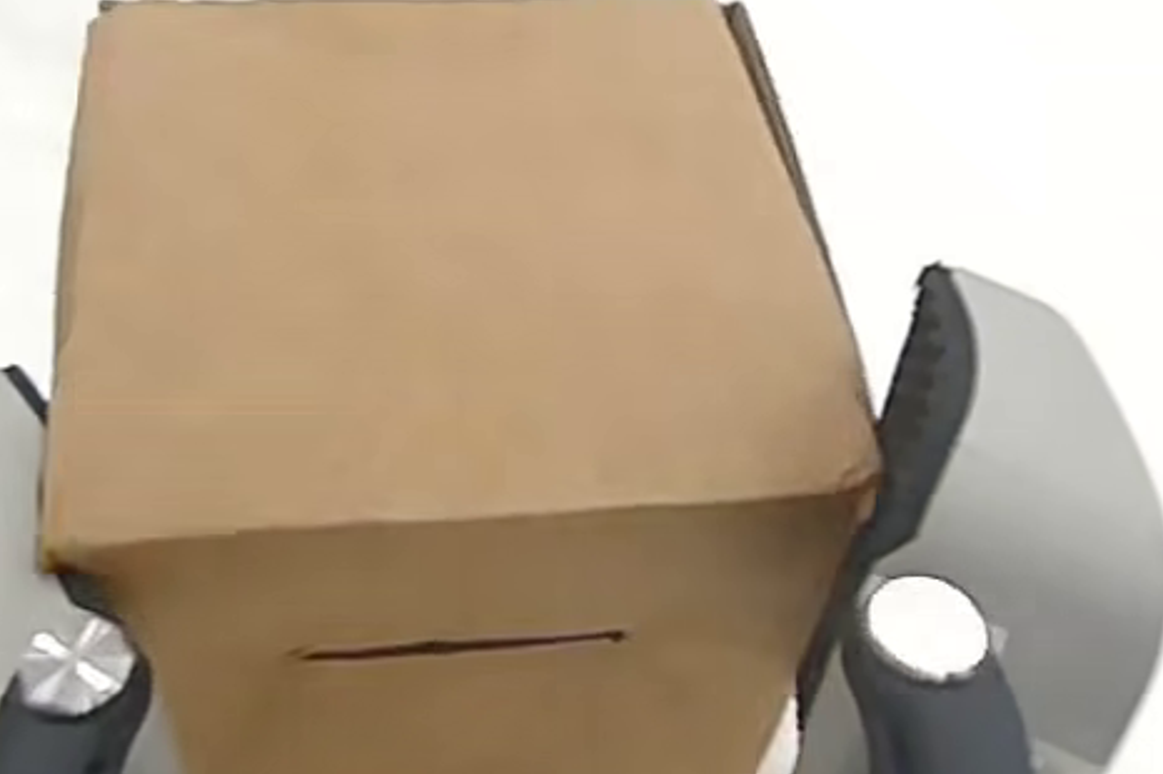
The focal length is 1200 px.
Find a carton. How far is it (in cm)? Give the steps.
Pixel: (445, 340)
Edges: (54, 432), (872, 419)
Size in the image = √((872 − 54)² + (432 − 419)²) = 818 px
True size ≈ 7.3 cm
Distance = focal length × true size / size in the image = 1200 × 7.3 / 818 = 10.7 cm
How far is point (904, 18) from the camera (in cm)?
28.6
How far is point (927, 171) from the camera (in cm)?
25.3
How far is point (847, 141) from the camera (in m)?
0.258
